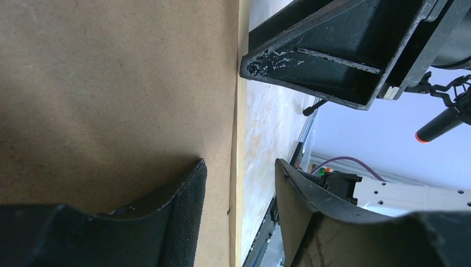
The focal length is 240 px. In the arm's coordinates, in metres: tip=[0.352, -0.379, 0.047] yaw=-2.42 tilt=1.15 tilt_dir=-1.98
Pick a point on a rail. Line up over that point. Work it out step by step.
Rail: pixel (240, 122)
Going straight down, the gripper lands at: (206, 155)
Gap right in the picture ≈ 0.043 m
Gap up in the picture ≈ 0.007 m
Picture right, in the arm's axes = (cos(yaw), sin(yaw)) = (cos(-2.42), sin(-2.42)) = (-0.751, -0.661)
Picture up, in the arm's axes = (-sin(yaw), cos(yaw)) = (0.661, -0.751)
Move = gap right × picture right + gap up × picture up = 0.043 × (-0.751, -0.661) + 0.007 × (0.661, -0.751) = (-0.028, -0.034) m
Goal = tip + move = (0.352, -0.379) + (-0.028, -0.034) = (0.324, -0.413) m
Distance to move = √((-0.028)² + (-0.034)²) = 0.044 m
Lined up before moving (within 0.02 m)? 0.044 ≥ 0.02, so no
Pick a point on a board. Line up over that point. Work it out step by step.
Board: pixel (111, 83)
Going straight down, the gripper lands at: (206, 155)
Gap right in the picture ≈ -0.058 m
Gap up in the picture ≈ 0.063 m
Picture right, in the arm's axes = (cos(yaw), sin(yaw)) = (cos(-2.42), sin(-2.42)) = (-0.751, -0.661)
Picture up, in the arm's axes = (-sin(yaw), cos(yaw)) = (0.661, -0.751)
Move = gap right × picture right + gap up × picture up = -0.058 × (-0.751, -0.661) + 0.063 × (0.661, -0.751) = (0.085, -0.009) m
Goal = tip + move = (0.352, -0.379) + (0.085, -0.009) = (0.437, -0.388) m
Distance to move = √(0.085² + (-0.009)²) = 0.085 m
Lined up before moving (within 0.02 m)? 0.085 ≥ 0.02, so no
